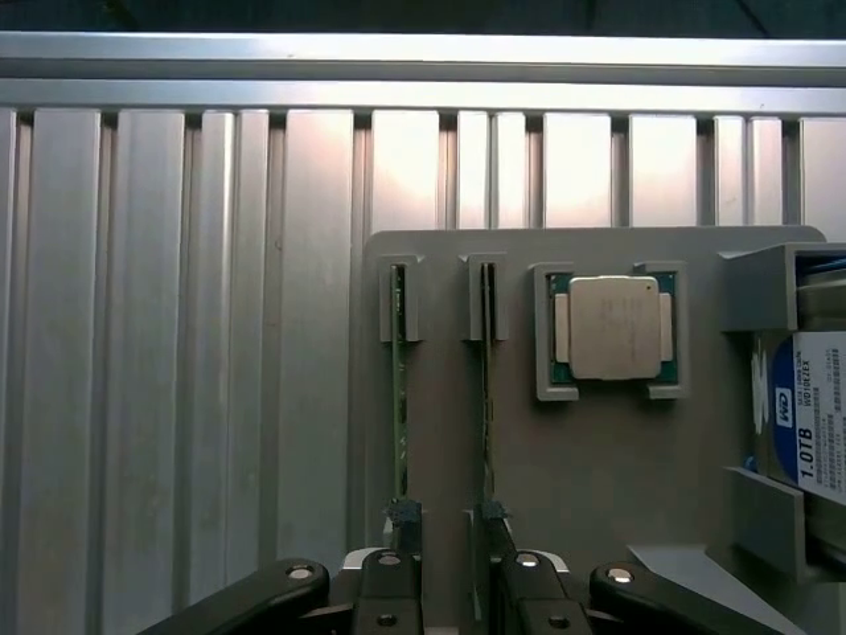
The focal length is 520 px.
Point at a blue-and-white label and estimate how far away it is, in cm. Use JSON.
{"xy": [809, 430], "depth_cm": 18.9}
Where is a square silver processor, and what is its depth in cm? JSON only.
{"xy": [615, 310], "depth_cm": 21.6}
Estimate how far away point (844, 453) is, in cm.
17.5
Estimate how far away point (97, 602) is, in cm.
23.1
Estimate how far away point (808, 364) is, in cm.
18.9
